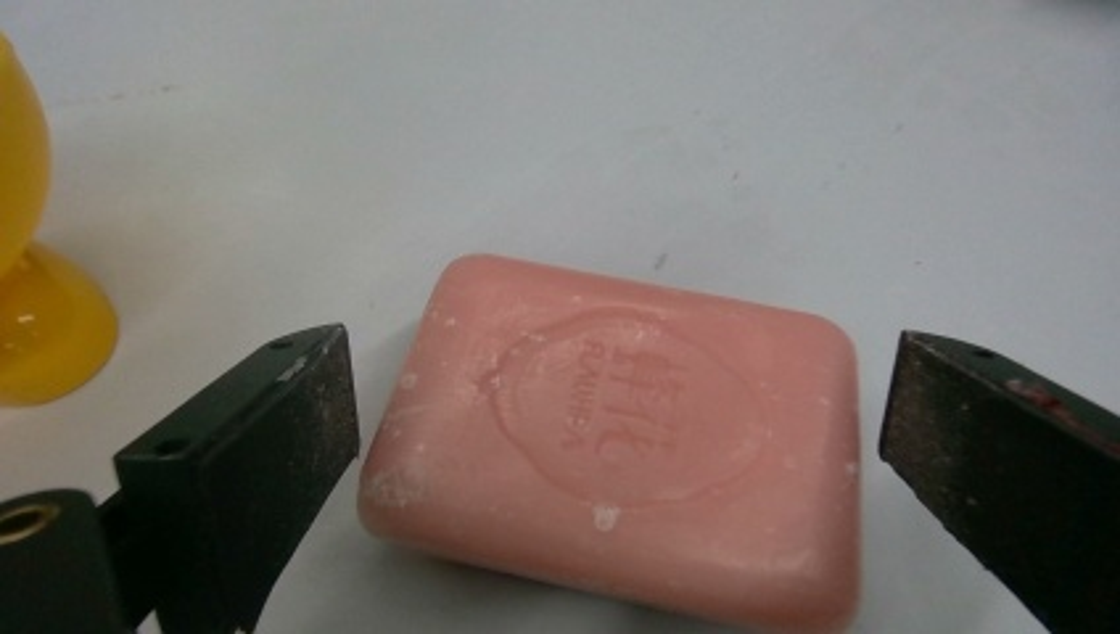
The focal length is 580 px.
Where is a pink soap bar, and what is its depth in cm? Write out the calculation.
Position in the image: (616, 447)
Edges: (394, 394), (855, 486)
Span in pixels = √((855 - 394)² + (486 - 394)²) = 470 px
Actual span ≈ 7.2 cm
Distance from the camera = focal length · actual span / span in pixels = 580 · 7.2 / 470 = 8.9 cm
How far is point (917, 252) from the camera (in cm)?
14.1
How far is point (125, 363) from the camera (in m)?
0.12
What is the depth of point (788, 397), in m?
0.09
